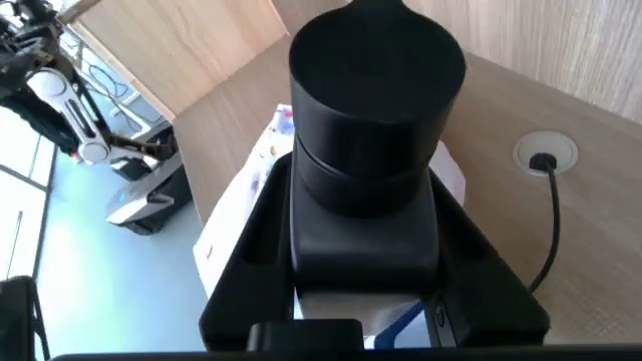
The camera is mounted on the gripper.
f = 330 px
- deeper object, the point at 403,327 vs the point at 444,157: The point at 444,157.
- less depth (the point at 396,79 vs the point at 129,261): The point at 396,79.
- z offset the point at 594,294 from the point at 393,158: 20.7 cm.
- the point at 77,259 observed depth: 193.8 cm.
